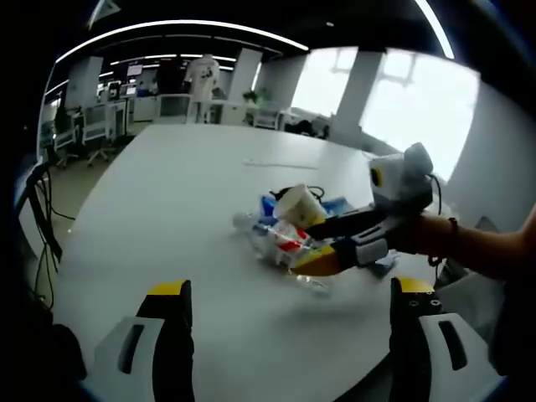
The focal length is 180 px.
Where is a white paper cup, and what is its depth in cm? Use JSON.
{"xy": [298, 207], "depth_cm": 25.4}
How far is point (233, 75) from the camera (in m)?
4.057
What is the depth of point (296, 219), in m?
0.257
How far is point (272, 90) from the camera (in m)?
4.545
